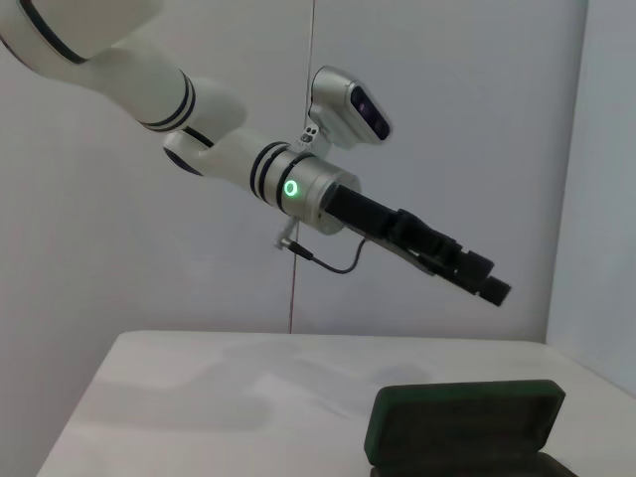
Is point (421, 134) nearer than 40 centimeters to the camera or not? Answer in JSON. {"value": false}
Could you check which is nearer to the camera, point (351, 438) or point (432, 30)? Answer in JSON. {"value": "point (351, 438)"}
Give the depth of point (569, 370) relative to the camera. Measure in centimetres. Answer in JSON. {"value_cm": 80.3}
What's the z-distance of point (40, 177) from the camera (centimetres)? Answer in JSON. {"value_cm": 72.5}
At what distance from the camera does point (251, 256) appear (centimetres)? Answer in JSON. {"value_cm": 80.4}
